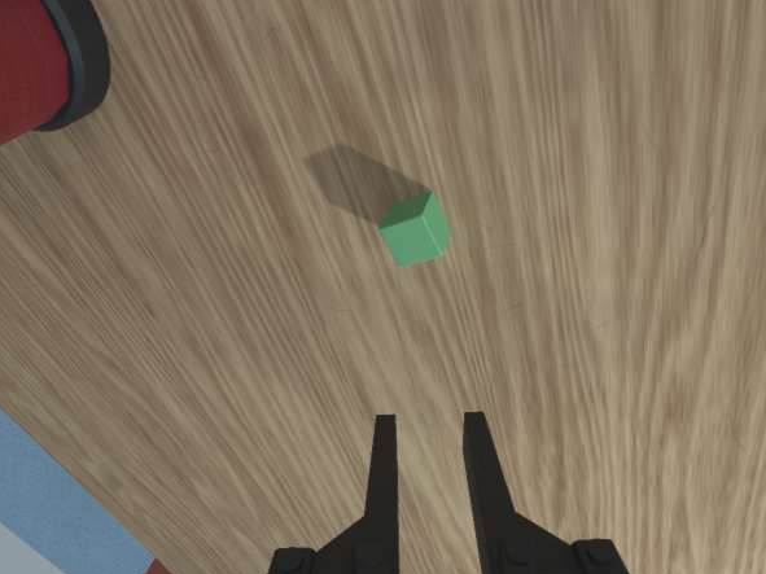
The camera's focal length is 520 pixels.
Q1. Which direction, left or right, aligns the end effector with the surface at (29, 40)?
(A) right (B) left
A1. B

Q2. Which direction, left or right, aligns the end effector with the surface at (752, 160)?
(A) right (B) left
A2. A

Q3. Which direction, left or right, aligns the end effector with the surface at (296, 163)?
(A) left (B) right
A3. A

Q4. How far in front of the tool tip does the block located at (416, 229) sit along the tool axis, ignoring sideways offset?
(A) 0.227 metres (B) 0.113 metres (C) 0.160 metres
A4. B

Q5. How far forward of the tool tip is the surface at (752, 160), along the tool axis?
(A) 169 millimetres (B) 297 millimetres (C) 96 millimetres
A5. C

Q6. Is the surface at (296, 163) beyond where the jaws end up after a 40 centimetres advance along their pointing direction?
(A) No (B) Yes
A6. A

